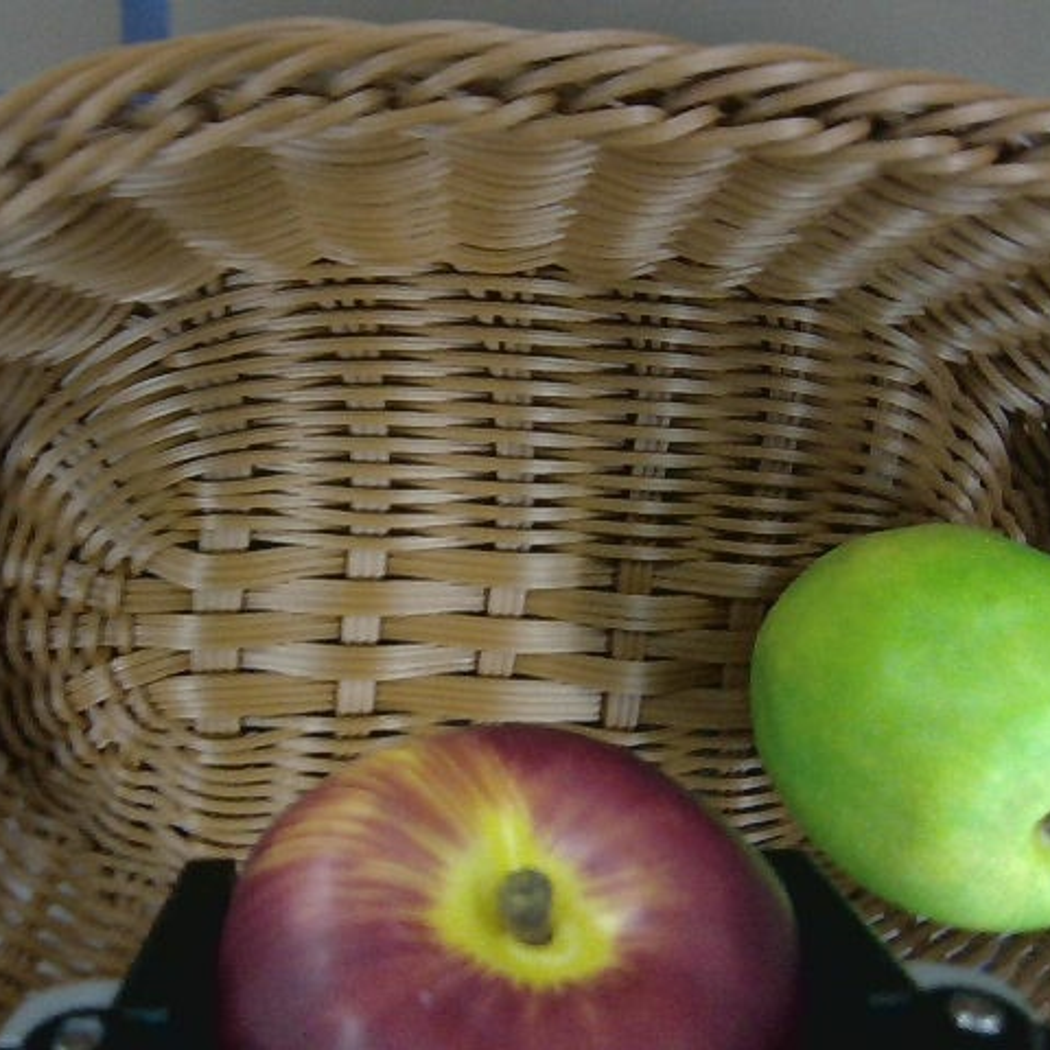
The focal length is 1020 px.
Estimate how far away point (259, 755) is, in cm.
25.0
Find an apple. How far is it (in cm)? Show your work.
Position in the image: (486, 887)
Edge pixels: (237, 888), (782, 888)
Apparent size = 782 - 237 = 545 px
Real size: about 7.0 cm
Distance = focal length * real size / apparent size = 1020 * 7.0 / 545 = 13.1 cm
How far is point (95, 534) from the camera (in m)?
0.233
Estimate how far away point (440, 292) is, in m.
0.227
